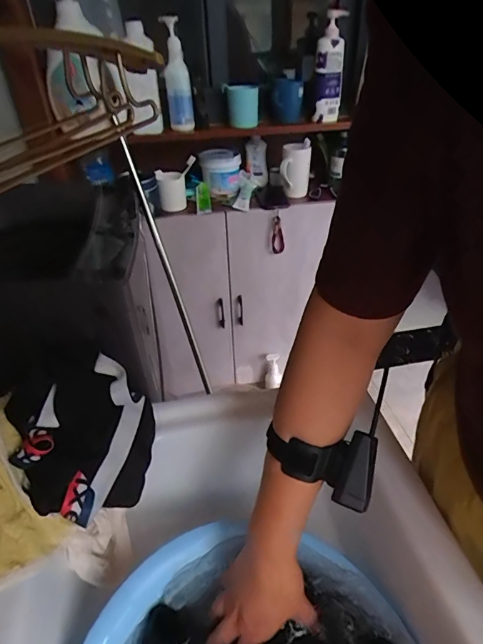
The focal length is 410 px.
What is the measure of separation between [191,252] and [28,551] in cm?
88.1

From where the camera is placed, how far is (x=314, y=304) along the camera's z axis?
0.390 meters

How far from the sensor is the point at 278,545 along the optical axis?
0.393 meters

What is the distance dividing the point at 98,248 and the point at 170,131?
0.531 meters

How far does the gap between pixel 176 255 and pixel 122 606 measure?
86.3 cm

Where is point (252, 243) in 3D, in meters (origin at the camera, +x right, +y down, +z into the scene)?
(0.034, -0.244, 1.269)

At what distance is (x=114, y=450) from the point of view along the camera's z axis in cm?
48.9

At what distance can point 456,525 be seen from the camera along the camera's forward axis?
406 millimetres

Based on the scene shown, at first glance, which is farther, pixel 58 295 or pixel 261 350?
pixel 261 350

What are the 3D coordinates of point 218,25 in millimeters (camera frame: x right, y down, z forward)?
(-59, -759, 1046)

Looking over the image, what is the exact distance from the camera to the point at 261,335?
4.831ft

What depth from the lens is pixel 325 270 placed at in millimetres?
380

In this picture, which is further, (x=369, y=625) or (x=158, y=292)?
(x=158, y=292)

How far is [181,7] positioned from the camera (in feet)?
3.222

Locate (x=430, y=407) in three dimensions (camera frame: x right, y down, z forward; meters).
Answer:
(0.215, 0.097, 0.466)

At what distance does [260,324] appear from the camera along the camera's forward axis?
1.444 metres

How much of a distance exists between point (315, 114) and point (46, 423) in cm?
103.5

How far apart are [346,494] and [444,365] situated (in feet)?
0.621

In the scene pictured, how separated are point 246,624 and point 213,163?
113.9cm

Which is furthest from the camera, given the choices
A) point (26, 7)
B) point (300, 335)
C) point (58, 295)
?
point (26, 7)

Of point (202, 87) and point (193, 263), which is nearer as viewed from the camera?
point (202, 87)

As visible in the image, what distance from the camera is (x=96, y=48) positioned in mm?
362

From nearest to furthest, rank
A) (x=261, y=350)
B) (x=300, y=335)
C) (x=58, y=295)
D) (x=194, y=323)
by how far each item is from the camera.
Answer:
(x=300, y=335) → (x=58, y=295) → (x=194, y=323) → (x=261, y=350)
